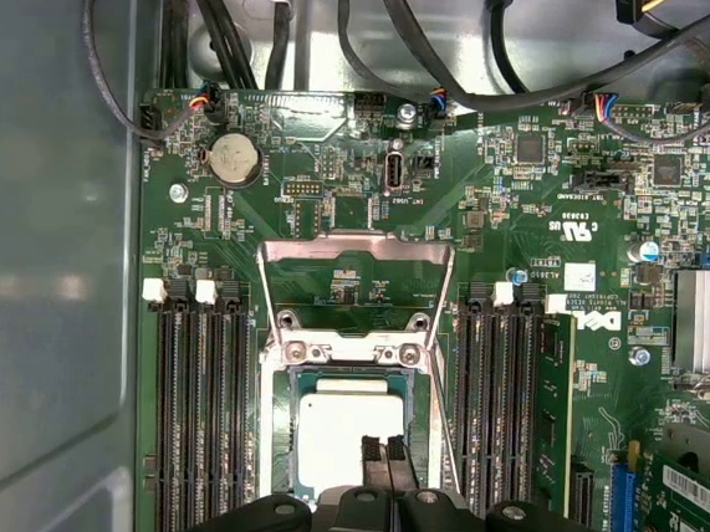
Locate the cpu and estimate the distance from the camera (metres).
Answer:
(347, 435), 0.199 metres

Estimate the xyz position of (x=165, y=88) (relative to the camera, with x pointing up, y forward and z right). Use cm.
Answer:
(7.9, 22.2, -8.5)

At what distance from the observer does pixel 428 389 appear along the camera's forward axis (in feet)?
0.67

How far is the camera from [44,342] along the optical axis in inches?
5.81

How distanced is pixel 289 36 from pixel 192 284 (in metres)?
0.12

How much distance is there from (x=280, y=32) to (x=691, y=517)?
250 mm

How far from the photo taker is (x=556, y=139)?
0.21m

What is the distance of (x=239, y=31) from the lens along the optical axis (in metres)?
0.23

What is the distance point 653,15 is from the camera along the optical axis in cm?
20.6

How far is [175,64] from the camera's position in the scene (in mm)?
225

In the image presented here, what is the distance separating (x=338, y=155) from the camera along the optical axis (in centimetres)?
21.0

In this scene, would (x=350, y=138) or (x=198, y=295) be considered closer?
(x=198, y=295)

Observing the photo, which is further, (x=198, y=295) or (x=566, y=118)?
(x=566, y=118)

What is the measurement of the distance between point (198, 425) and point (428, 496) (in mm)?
124

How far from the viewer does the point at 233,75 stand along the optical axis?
221mm

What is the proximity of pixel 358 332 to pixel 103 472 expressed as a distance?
0.370 ft

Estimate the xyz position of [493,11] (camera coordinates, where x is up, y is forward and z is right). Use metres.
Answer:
(0.112, 0.220, 0.061)
